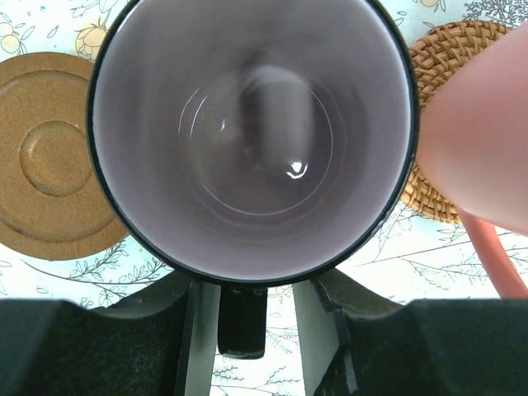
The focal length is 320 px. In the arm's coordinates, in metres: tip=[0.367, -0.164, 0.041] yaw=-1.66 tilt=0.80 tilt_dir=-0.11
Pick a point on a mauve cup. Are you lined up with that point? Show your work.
Mauve cup: pixel (252, 140)
Where the gripper would land, going straight down: (258, 242)
Error right in the image ≈ -0.002 m
Error up in the image ≈ 0.046 m
Image right, in the arm's axes = (cos(yaw), sin(yaw)) = (cos(-1.66), sin(-1.66)) = (-0.089, -0.996)
Image up, in the arm's axes = (-sin(yaw), cos(yaw)) = (0.996, -0.089)
Move = error right * image right + error up * image up = -0.002 * (-0.089, -0.996) + 0.046 * (0.996, -0.089) = (0.046, -0.002) m
Target = tip + move = (0.367, -0.164) + (0.046, -0.002) = (0.413, -0.166) m
Distance to move = sqrt(0.046^2 + (-0.002)^2) = 0.046 m
Lined up (within 0.02 m)? 0.046 >= 0.02, so no
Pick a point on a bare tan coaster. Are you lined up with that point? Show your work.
Bare tan coaster: pixel (49, 157)
Where the gripper would land, going straight down: (258, 242)
Error right in the image ≈ -0.113 m
Error up in the image ≈ 0.041 m
Image right, in the arm's axes = (cos(yaw), sin(yaw)) = (cos(-1.66), sin(-1.66)) = (-0.089, -0.996)
Image up, in the arm's axes = (-sin(yaw), cos(yaw)) = (0.996, -0.089)
Move = error right * image right + error up * image up = -0.113 * (-0.089, -0.996) + 0.041 * (0.996, -0.089) = (0.051, 0.109) m
Target = tip + move = (0.367, -0.164) + (0.051, 0.109) = (0.418, -0.055) m
Distance to move = sqrt(0.051^2 + 0.109^2) = 0.120 m
Lined up (within 0.02 m)? 0.120 >= 0.02, so no
